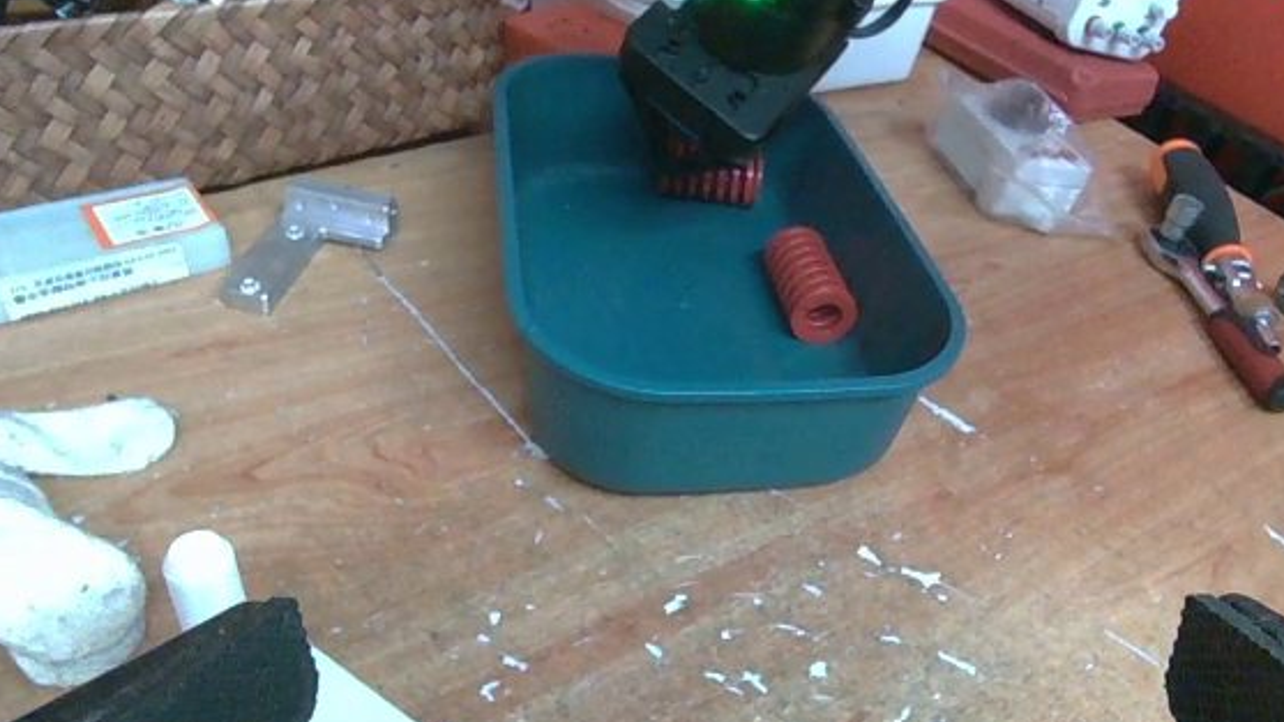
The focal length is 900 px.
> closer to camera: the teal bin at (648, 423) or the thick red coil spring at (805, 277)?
teal bin
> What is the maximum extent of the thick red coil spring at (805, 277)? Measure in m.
0.058
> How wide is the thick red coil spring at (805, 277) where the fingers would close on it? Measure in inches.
1.1
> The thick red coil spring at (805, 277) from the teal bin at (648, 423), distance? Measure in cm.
13.7
